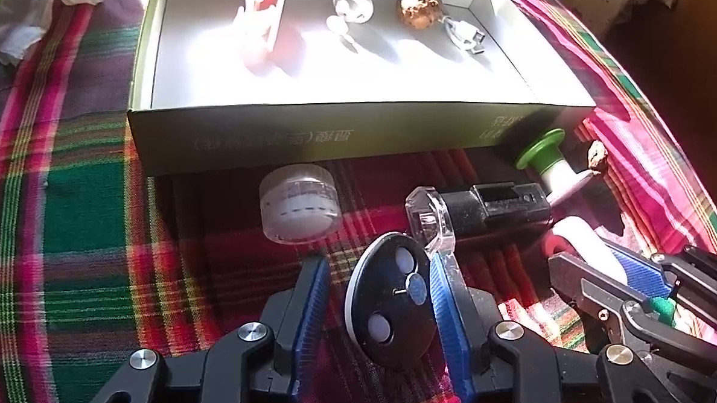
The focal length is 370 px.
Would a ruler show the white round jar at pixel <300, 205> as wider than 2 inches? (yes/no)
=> No.
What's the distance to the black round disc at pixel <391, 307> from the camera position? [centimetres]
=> 10.9 centimetres.
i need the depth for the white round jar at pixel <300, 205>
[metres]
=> 0.113 metres.
